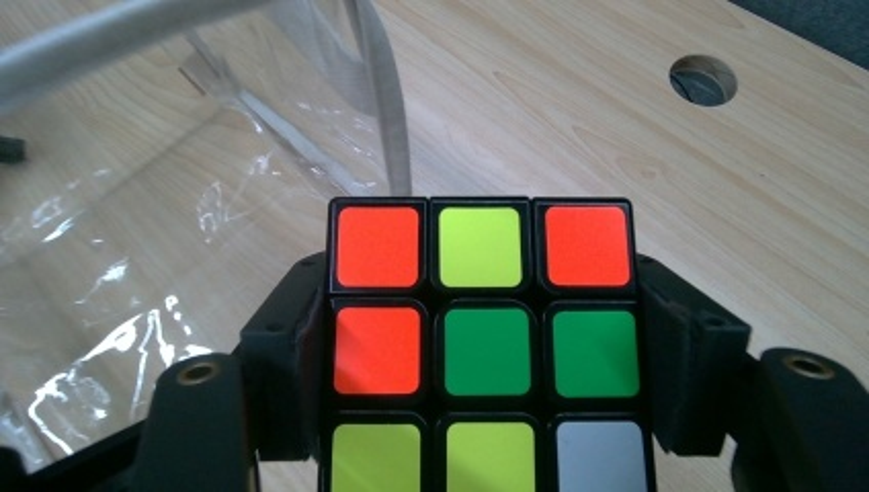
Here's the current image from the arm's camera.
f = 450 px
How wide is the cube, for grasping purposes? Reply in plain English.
To fit around the cube, the fingers should spread 1.5 cm.
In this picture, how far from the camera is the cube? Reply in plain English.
Along the camera's viewing axis, the cube is 7.8 cm out.
